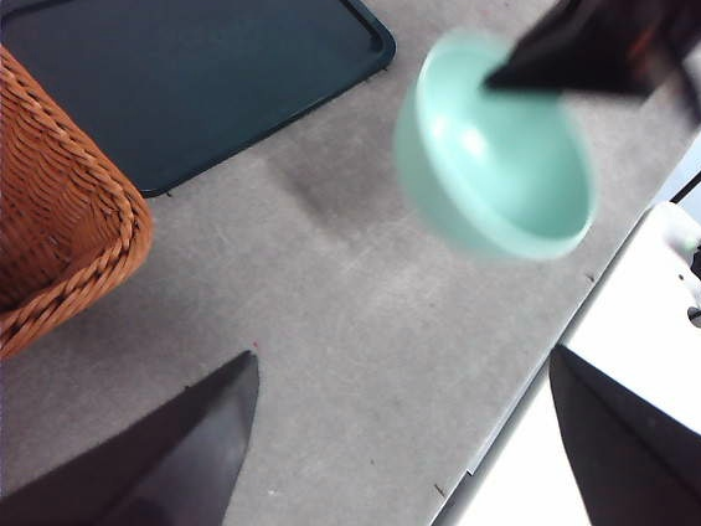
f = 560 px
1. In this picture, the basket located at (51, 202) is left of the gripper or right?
I'm going with left.
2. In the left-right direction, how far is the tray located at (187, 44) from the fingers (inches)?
From here, 6.2 in left.
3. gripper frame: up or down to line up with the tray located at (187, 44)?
Go up.
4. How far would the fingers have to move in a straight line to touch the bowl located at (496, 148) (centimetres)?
Close to 26.1 cm.
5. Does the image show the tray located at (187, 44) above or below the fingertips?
The tray located at (187, 44) appears above the fingertips in the image.
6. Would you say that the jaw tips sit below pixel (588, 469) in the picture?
No.
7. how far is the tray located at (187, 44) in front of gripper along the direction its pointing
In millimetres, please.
I'd say 323 mm.
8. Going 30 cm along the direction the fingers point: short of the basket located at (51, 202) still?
No
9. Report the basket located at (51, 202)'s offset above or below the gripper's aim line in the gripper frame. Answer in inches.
Move the gripper 0.8 in down.
